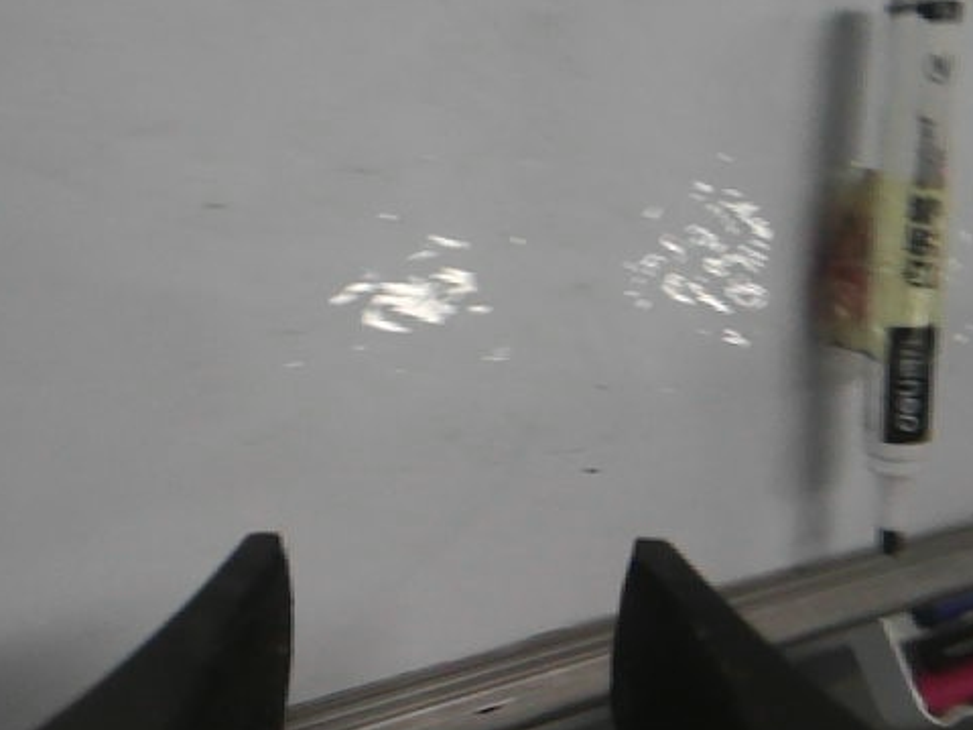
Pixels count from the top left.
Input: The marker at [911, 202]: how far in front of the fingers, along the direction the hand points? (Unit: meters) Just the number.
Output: 0.133
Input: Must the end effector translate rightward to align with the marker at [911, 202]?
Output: yes
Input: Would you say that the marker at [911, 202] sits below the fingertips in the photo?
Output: no
